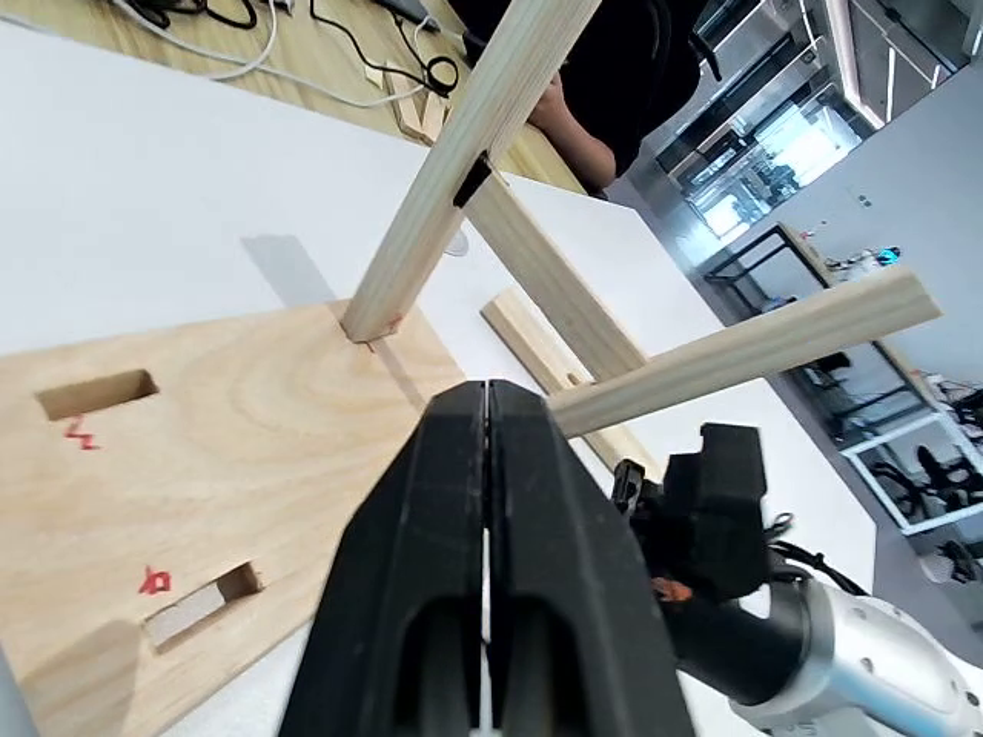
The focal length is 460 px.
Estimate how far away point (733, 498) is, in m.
0.166
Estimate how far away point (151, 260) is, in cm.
24.8
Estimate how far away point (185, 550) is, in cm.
17.3
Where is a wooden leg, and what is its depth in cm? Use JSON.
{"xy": [885, 303], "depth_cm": 16.3}
